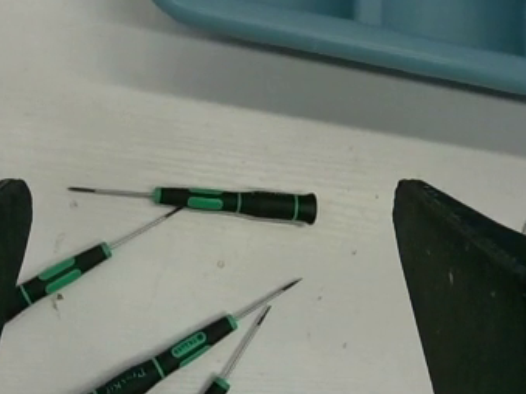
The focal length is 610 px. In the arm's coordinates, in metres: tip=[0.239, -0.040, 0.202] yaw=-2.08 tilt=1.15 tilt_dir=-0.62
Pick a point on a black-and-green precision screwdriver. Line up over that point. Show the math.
Black-and-green precision screwdriver: pixel (121, 390)
Where the gripper would land: (137, 245)
Error right in the picture ≈ -0.008 m
Error up in the picture ≈ -0.076 m
Picture right, in the arm's axes = (cos(yaw), sin(yaw)) = (cos(-2.08), sin(-2.08)) = (-0.487, -0.873)
Picture up, in the arm's axes = (-sin(yaw), cos(yaw)) = (0.873, -0.487)
Move = error right × picture right + error up × picture up = -0.008 × (-0.487, -0.873) + (-0.076) × (0.873, -0.487) = (-0.062, 0.044) m
Goal = tip + move = (0.239, -0.040) + (-0.062, 0.044) = (0.177, 0.004) m
Length of the move = √((-0.062)² + 0.044²) = 0.076 m
Already lined up (within 0.02 m)? 0.076 ≥ 0.02, so no
